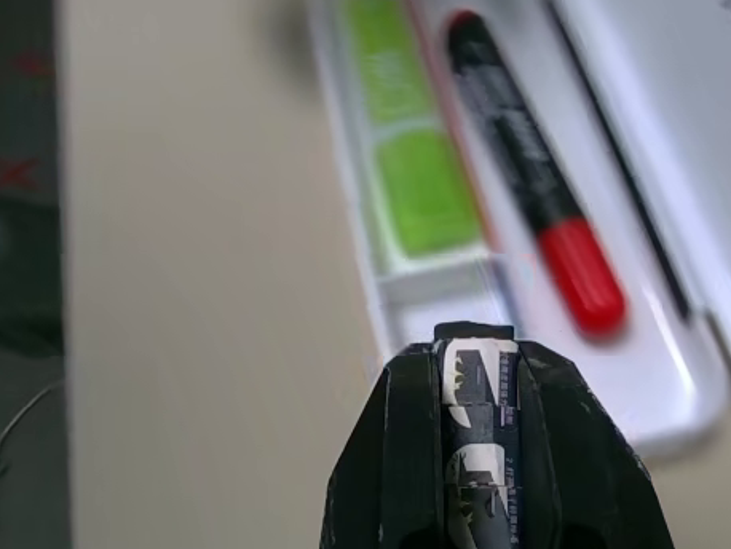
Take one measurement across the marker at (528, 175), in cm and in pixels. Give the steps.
Real span ≈ 1.5 cm
Opposite edges: (510, 185), (555, 162)
Span in the image = √((555 − 510)² + (185 − 162)²) = 51 px
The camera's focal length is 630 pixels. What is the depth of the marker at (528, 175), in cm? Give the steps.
Distance = focal length × real span ÷ span in the image = 630 × 1.5 ÷ 51 = 18.5 cm
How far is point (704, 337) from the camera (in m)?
0.170
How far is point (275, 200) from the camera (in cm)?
20.2
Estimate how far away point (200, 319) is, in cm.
18.5
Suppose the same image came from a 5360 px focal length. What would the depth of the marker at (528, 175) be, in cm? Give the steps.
Distance = focal length × real span ÷ span in the image = 5360 × 1.5 ÷ 51 = 157.6 cm
